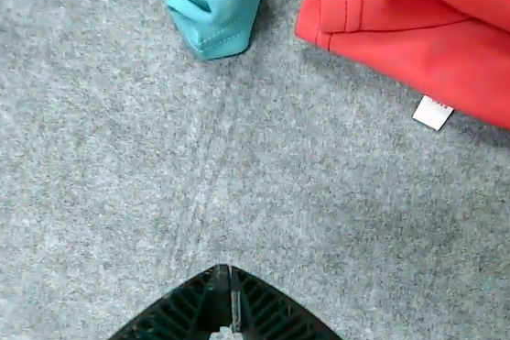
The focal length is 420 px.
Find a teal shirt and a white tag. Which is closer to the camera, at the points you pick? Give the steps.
Teal shirt: at (211, 22), depth ≈ 18.1 cm
White tag: at (432, 112), depth ≈ 20.2 cm
Comparison: 18.1 < 20.2
Closer: teal shirt
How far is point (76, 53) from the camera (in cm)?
21.6
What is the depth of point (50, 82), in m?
0.22
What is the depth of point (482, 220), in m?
0.20
